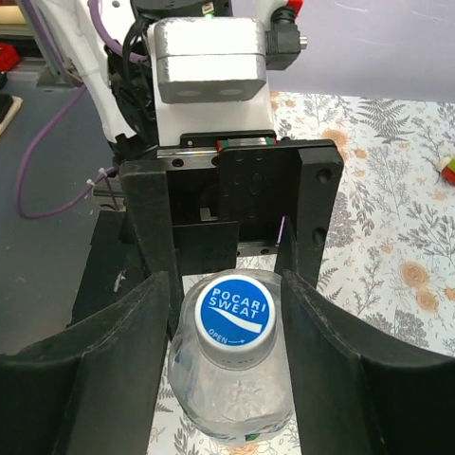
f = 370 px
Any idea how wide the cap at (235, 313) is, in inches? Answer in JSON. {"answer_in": 1.1}
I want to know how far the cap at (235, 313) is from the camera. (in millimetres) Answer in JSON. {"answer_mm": 131}
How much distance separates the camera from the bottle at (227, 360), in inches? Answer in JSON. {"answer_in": 5.2}
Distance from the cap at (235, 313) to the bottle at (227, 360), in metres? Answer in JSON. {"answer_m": 0.018}
